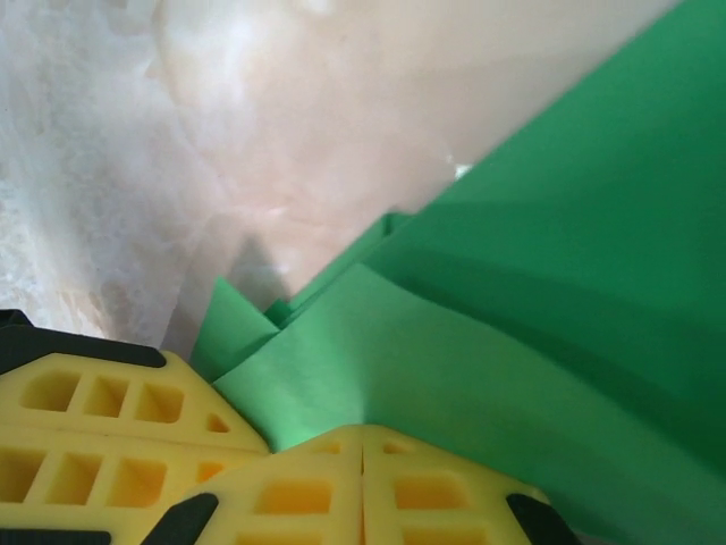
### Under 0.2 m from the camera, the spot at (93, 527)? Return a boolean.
True

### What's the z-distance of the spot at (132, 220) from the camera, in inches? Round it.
~6 in

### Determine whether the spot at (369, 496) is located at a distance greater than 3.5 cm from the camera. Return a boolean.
True

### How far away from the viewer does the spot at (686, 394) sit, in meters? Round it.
~0.05 m

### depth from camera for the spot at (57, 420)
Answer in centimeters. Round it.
~9 cm

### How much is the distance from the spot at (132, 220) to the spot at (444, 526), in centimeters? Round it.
~13 cm

